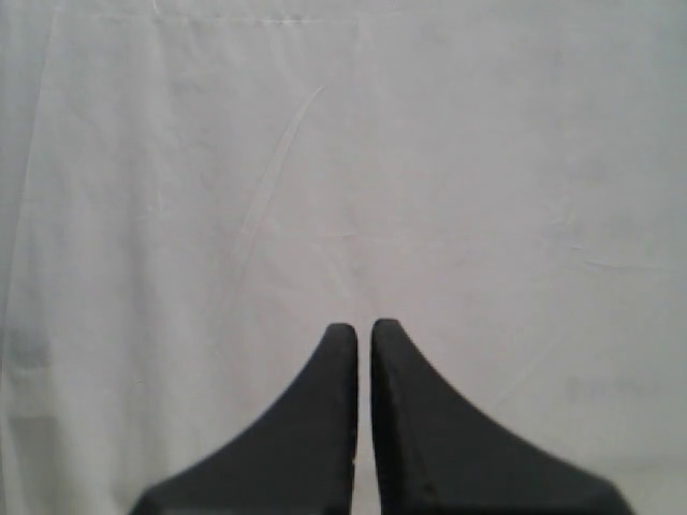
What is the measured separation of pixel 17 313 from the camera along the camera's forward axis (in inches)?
33.73

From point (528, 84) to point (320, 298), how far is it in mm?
418

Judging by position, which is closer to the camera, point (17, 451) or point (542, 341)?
point (542, 341)

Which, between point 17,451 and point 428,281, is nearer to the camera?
point 428,281

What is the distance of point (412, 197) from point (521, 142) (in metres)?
0.165

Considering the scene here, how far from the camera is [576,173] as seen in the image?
0.708 meters

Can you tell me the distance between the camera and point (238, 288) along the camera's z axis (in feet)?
2.588

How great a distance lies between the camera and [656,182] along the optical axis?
2.253ft

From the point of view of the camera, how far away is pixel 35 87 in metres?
0.900

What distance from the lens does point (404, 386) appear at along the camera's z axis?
87 mm

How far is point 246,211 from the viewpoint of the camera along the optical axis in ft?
2.628

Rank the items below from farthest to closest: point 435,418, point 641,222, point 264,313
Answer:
point 264,313
point 641,222
point 435,418

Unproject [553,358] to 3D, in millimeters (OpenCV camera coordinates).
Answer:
(272, 158, 686)

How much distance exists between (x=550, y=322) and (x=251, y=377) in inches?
16.50

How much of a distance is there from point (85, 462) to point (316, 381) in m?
0.876

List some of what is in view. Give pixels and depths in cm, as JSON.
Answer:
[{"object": "white cloth", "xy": [344, 162], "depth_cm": 77.5}]

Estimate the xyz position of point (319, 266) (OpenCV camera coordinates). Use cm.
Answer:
(-3.3, 4.4, 76.3)

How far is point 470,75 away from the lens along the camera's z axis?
756mm
